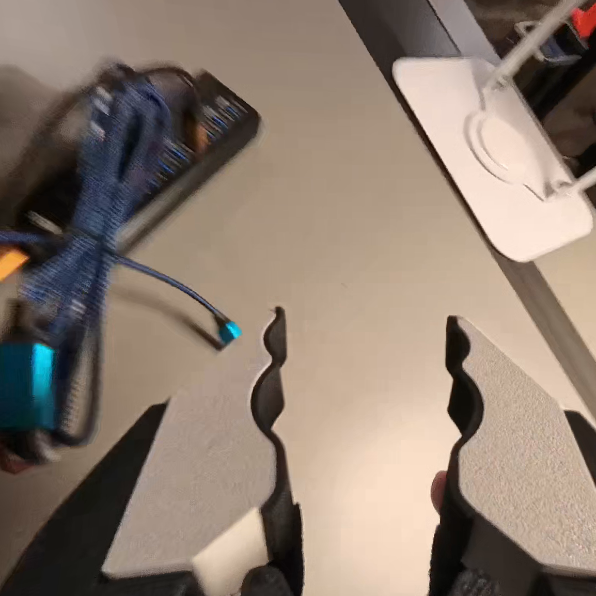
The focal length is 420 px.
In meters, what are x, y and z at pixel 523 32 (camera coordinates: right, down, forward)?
(0.907, -1.027, 1.655)

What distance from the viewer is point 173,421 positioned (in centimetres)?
9.1

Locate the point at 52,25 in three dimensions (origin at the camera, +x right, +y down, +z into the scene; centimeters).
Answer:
(-14.9, -16.9, 32.9)

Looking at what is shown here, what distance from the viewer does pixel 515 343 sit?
0.324 meters

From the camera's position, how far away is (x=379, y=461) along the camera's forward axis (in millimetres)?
251

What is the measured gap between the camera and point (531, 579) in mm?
52

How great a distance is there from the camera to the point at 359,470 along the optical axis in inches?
9.66

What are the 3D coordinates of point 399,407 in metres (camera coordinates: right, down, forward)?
(0.072, 0.077, 0.272)

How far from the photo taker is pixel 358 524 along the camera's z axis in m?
0.231

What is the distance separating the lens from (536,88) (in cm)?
173.5

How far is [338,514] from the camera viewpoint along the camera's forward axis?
23.1 centimetres

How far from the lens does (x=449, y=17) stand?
49.9cm

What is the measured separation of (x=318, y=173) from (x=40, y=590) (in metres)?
0.316

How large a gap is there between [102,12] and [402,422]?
1.146 ft
